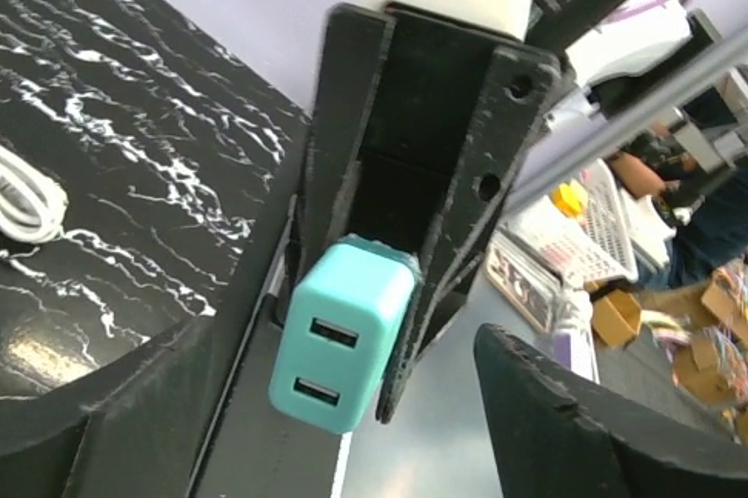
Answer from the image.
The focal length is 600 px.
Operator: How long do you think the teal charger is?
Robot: Approx. 54 millimetres
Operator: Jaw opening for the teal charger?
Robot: Approx. 27 millimetres
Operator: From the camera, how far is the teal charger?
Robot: Approx. 146 millimetres
